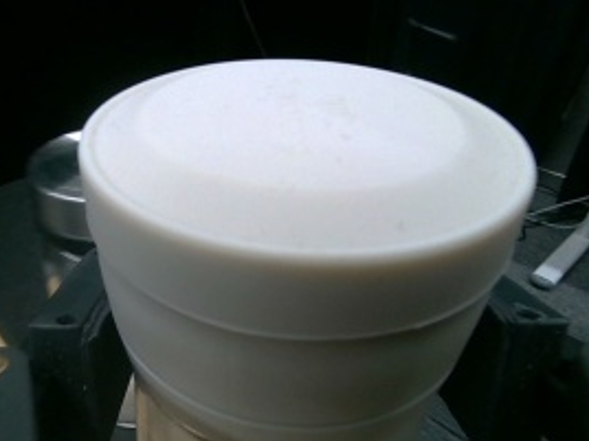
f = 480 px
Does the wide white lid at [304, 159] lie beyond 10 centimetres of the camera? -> no
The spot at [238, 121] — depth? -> 7 centimetres
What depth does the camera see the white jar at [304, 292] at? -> 5 centimetres
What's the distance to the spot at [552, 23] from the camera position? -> 175 centimetres
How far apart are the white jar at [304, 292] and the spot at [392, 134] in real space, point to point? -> 3 centimetres
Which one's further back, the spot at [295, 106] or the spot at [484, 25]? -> the spot at [484, 25]
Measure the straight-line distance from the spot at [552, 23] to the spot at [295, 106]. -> 199 centimetres
